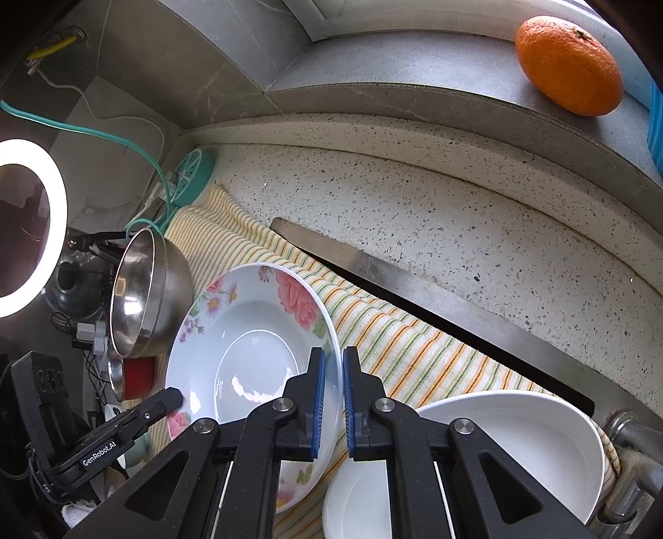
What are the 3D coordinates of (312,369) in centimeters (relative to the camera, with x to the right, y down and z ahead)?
(-0.8, 3.4, 10.2)

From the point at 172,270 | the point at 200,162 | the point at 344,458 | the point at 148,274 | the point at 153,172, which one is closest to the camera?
the point at 344,458

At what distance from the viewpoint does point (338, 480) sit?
0.12 meters

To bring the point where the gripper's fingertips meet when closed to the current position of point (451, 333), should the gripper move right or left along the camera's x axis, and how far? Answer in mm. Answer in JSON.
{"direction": "right", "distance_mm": 84}

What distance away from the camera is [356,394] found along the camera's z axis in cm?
8.5

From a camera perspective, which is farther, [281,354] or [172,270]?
[172,270]

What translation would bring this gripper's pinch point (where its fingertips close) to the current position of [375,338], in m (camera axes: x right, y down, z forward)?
(0.026, -0.004, 0.032)

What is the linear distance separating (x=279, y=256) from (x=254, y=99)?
0.20 meters

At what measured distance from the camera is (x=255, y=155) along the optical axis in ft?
1.05

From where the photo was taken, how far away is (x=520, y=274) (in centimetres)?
15.2

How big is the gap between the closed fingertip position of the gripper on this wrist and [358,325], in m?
0.04

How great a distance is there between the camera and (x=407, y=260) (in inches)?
7.71

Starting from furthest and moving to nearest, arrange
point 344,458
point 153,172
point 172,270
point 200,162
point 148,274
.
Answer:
point 153,172 → point 200,162 → point 148,274 → point 172,270 → point 344,458

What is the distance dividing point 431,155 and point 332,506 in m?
0.26

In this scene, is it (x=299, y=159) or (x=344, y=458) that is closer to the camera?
(x=344, y=458)

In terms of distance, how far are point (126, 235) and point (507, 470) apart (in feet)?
1.70

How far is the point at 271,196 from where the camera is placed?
0.922 feet

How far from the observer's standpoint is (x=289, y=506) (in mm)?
104

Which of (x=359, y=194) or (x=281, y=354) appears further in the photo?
(x=359, y=194)

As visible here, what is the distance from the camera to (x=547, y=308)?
5.42 inches

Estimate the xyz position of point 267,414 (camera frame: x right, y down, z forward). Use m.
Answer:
(-0.021, 0.040, 0.073)

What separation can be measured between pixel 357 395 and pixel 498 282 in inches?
5.57

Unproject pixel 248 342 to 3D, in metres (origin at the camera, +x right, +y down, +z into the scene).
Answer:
(-0.066, 0.043, 0.190)

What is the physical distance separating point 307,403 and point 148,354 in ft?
0.71

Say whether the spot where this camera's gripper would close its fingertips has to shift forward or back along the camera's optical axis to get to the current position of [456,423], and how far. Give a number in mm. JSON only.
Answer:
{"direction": "back", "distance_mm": 63}

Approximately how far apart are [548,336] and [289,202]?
274 millimetres

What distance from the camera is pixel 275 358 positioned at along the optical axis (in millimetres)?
173
